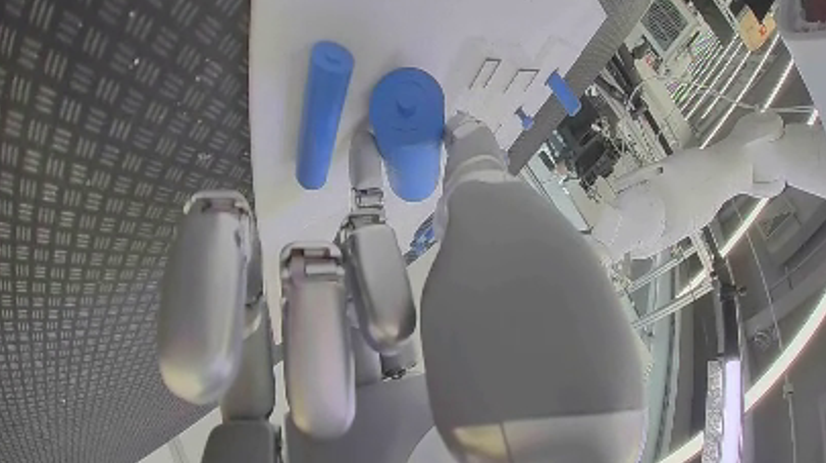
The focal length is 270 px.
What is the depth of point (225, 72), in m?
0.07
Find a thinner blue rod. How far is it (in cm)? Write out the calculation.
Location: (321, 115)
Opposite edges: (310, 189), (334, 44)
Span in pixels = sqrt((334 - 310)^2 + (189 - 44)^2) = 147 px
Real span ≈ 4.9 cm
Depth = focal length * real span / span in pixels = 270 * 4.9 / 147 = 9.0 cm
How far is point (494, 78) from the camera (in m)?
0.16
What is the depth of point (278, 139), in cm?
10.0
